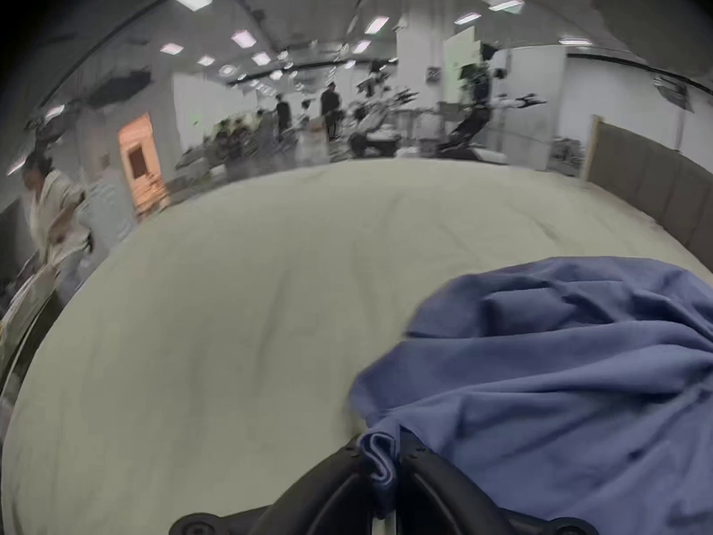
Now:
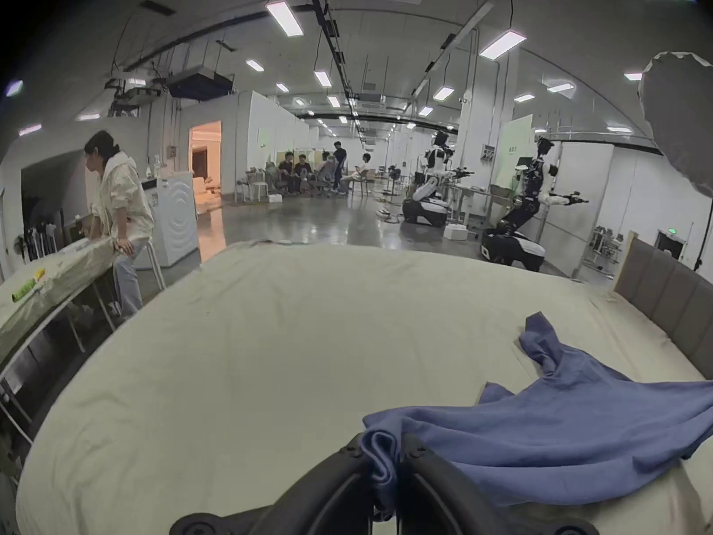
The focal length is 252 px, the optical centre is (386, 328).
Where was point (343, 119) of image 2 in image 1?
[276, 75]
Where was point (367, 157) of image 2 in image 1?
[305, 104]
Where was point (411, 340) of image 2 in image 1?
[278, 236]
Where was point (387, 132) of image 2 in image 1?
[327, 77]
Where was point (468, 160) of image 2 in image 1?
[412, 84]
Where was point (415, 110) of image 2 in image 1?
[352, 48]
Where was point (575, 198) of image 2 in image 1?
[530, 100]
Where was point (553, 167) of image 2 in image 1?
[499, 71]
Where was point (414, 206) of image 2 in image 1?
[360, 139]
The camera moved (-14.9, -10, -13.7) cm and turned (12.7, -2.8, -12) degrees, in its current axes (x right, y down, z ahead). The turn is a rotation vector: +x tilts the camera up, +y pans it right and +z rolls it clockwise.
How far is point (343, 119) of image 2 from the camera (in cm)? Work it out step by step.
Match in image 1: (276, 75)
Lens distortion: too large to triangulate
Depth ≈ 559.5 cm
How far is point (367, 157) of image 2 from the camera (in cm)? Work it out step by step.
Match in image 1: (305, 104)
Lens distortion: too large to triangulate
Depth ≈ 578.8 cm
